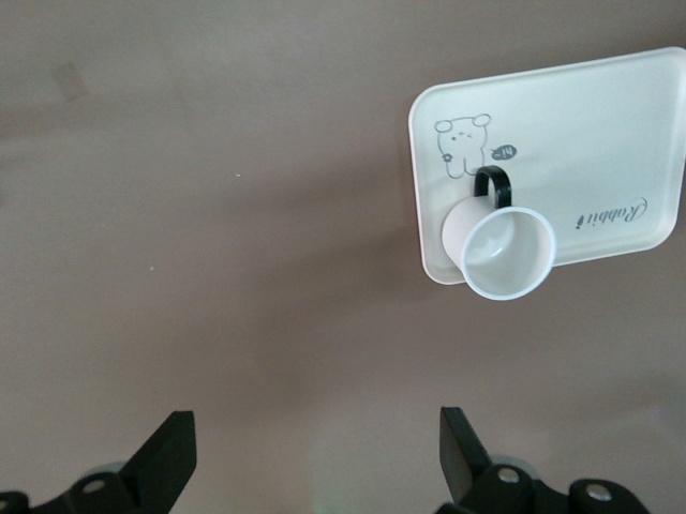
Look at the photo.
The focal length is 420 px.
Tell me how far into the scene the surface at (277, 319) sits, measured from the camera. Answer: Close to 49.7 cm.
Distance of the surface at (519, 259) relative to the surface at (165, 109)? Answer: They're about 39.7 cm apart.
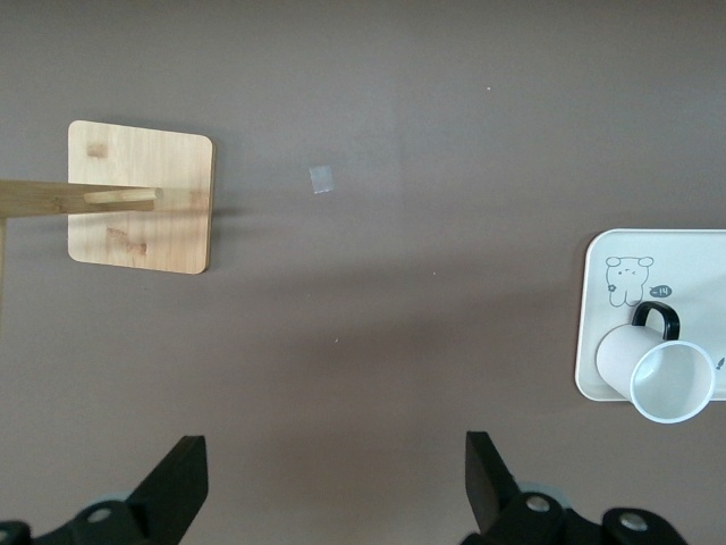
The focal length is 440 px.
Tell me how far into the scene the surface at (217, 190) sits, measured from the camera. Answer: Close to 51.1 cm.
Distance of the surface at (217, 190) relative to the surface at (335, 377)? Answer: They're about 26.8 cm apart.
